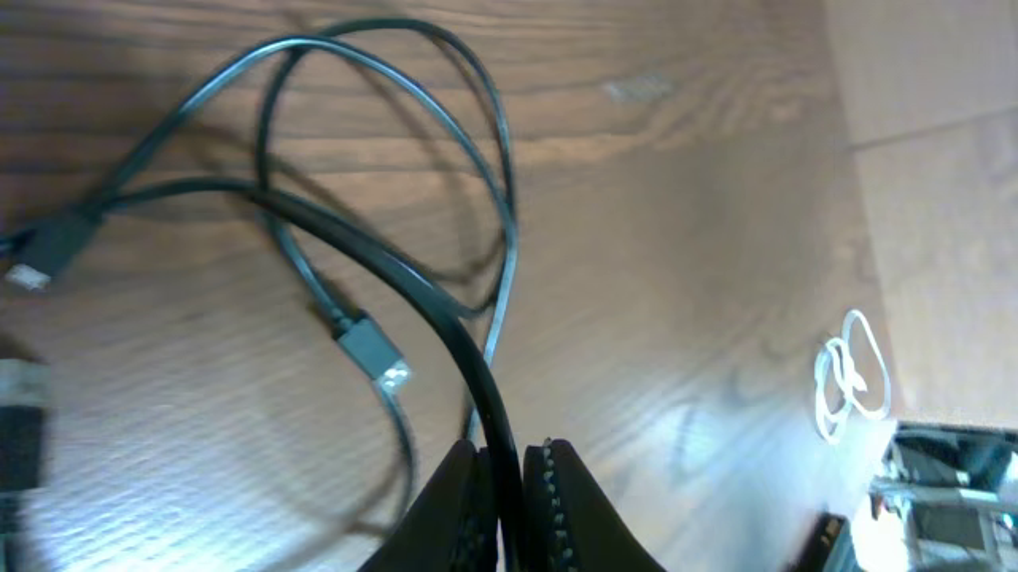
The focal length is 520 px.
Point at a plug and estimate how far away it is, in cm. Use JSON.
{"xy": [366, 342], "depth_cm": 20.2}
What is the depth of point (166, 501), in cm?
15.9
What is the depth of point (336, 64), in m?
0.211
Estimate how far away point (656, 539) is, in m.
0.325
